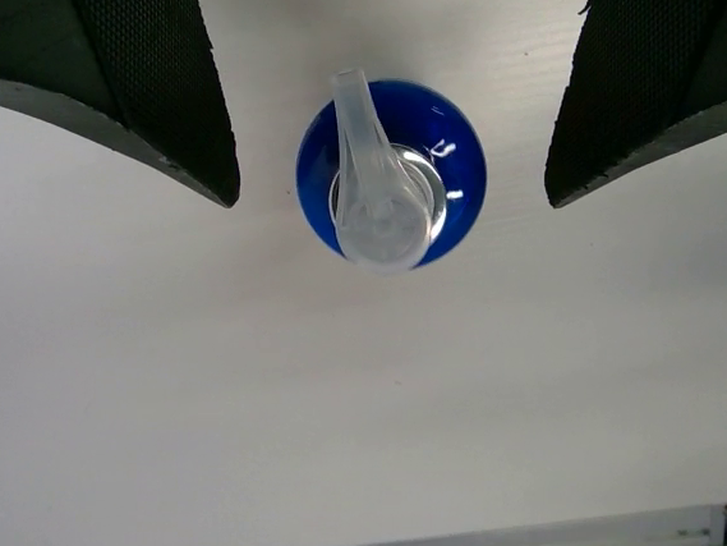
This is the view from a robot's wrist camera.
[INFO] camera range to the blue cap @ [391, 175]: 10.0 centimetres
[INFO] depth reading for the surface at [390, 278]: 29.1 centimetres
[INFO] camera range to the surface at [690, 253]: 27.7 centimetres
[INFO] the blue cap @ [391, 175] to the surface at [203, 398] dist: 27.5 centimetres
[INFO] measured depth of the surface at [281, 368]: 31.9 centimetres
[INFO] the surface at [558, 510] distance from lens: 35.2 centimetres
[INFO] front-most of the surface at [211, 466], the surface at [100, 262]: the surface at [100, 262]
